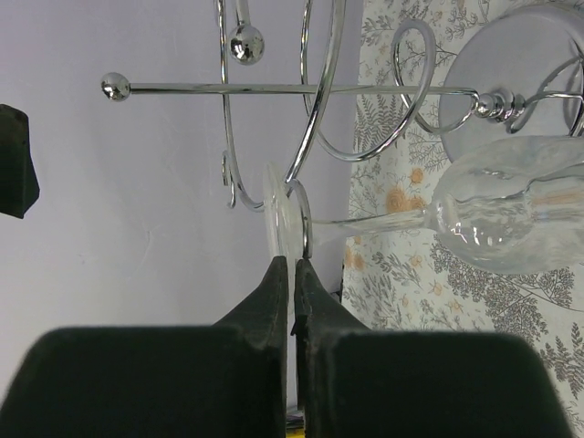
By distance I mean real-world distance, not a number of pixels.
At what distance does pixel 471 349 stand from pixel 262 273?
2.058 ft

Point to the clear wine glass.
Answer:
(511, 214)

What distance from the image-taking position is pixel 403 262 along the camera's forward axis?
46.9 centimetres

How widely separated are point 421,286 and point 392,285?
6.0 centimetres

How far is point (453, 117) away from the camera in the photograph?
1.108ft

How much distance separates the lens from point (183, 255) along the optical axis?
0.589 meters

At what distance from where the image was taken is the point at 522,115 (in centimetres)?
27.9

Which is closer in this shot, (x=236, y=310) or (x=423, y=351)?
(x=423, y=351)

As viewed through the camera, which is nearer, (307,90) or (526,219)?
(526,219)

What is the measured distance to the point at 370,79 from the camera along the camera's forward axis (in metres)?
0.494

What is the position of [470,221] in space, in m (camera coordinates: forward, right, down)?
(0.164, 0.081, -0.001)

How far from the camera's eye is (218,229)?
0.593 m

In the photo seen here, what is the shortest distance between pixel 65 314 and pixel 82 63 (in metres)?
0.373

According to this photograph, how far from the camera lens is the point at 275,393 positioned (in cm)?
5.7

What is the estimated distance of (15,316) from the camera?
1.733ft

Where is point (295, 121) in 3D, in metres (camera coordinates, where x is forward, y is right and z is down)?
(0.572, 0.000, -0.162)

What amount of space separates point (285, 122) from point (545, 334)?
0.434 metres

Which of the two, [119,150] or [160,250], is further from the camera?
[160,250]
